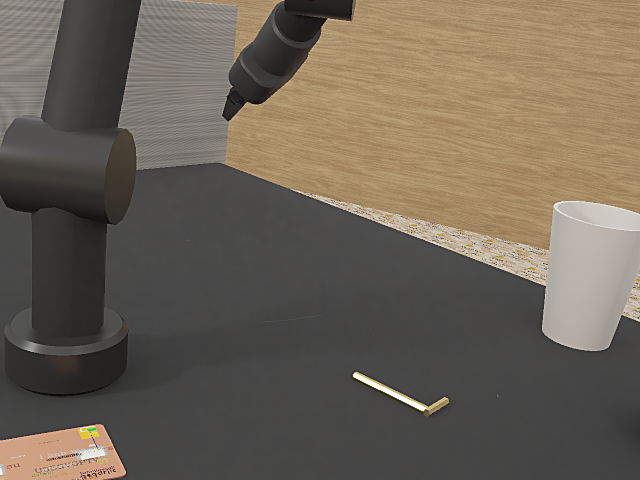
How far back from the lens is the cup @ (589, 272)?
It's roughly 63.5 centimeters from the lens.
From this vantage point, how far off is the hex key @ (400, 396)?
Maybe 54.0 centimeters.
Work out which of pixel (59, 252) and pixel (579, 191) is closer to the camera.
The nearer one is pixel (59, 252).
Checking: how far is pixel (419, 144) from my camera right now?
It's roughly 408.3 centimeters from the lens.
